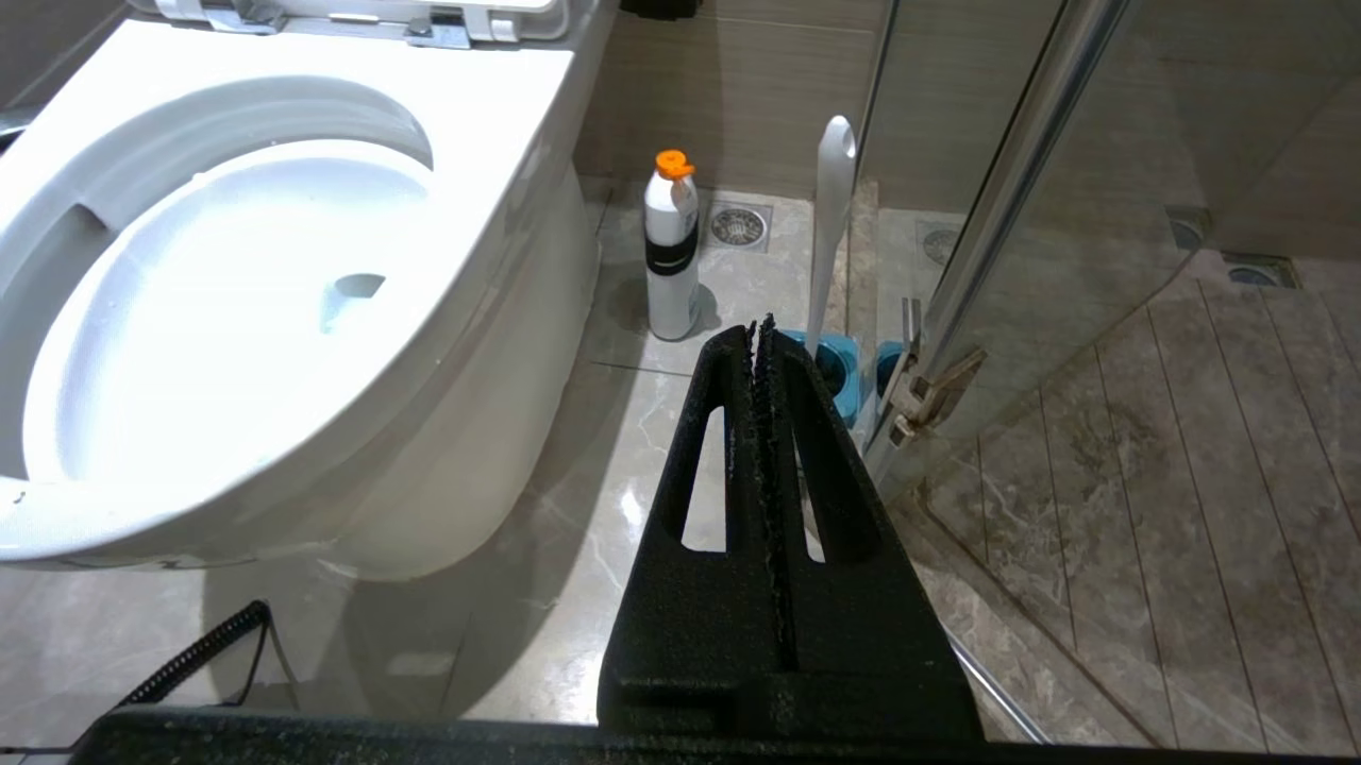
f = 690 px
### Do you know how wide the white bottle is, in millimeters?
62 mm

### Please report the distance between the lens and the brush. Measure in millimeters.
510 mm from the camera.

